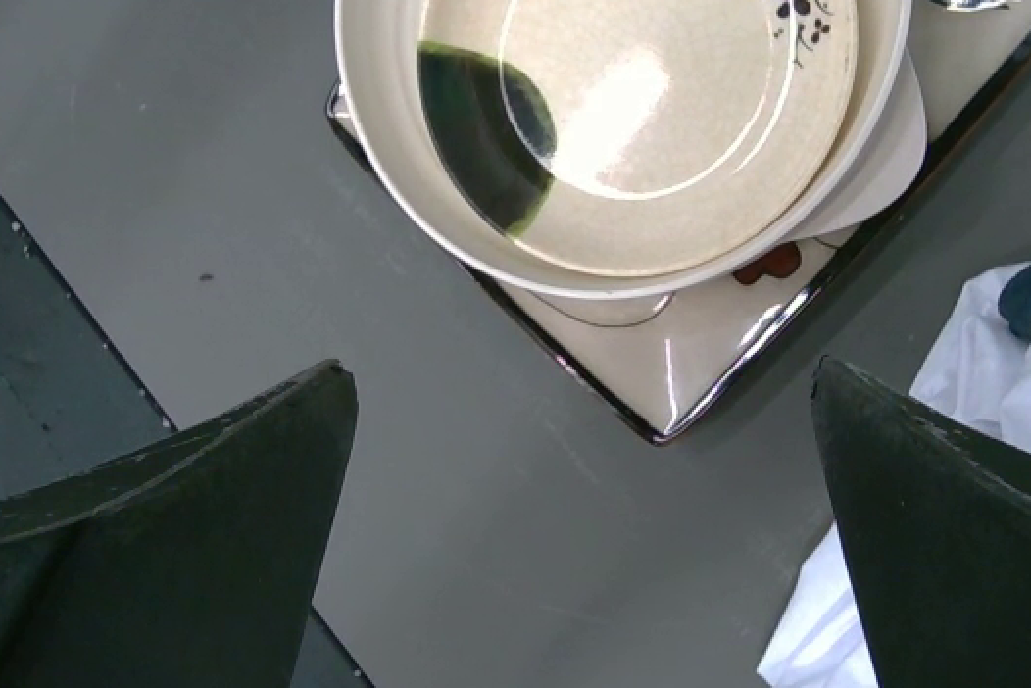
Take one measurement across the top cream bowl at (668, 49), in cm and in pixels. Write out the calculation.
Real size ~ 19.3 cm
Endpoints: (338, 49), (902, 49)
Apparent size = 902 - 338 = 564 px
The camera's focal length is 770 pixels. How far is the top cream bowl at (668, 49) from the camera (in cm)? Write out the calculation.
Depth = focal length * real size / apparent size = 770 * 19.3 / 564 = 26.3 cm
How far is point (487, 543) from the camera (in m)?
0.325
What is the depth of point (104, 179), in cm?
39.9
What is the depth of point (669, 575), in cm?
30.0
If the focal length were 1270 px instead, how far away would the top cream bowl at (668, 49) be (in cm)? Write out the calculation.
Depth = focal length * real size / apparent size = 1270 * 19.3 / 564 = 43.5 cm
